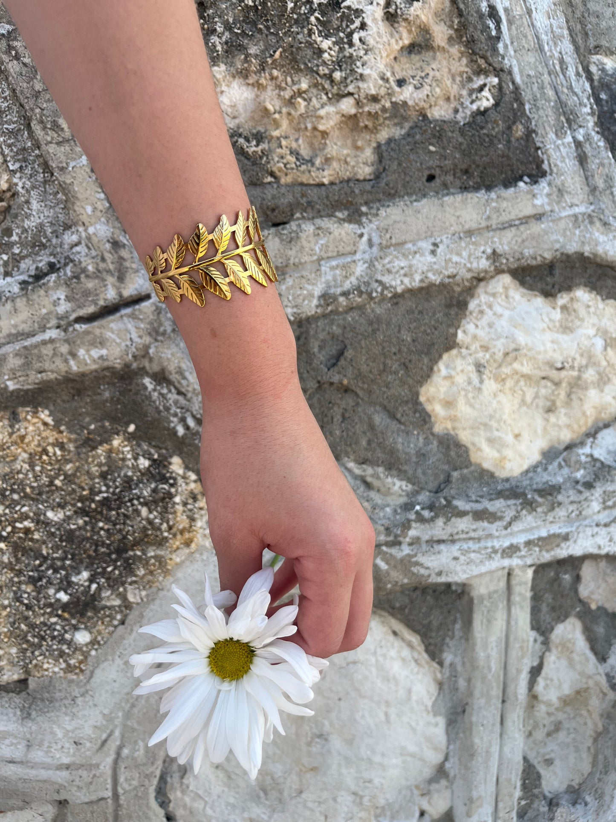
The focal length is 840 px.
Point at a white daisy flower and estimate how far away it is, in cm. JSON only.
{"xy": [227, 673], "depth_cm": 41.6}
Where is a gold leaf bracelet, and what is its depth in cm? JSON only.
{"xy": [206, 270], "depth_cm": 39.7}
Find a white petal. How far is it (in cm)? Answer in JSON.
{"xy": [238, 723], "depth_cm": 41.1}
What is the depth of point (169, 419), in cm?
51.3
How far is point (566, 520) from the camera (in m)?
0.54
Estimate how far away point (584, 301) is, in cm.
53.6
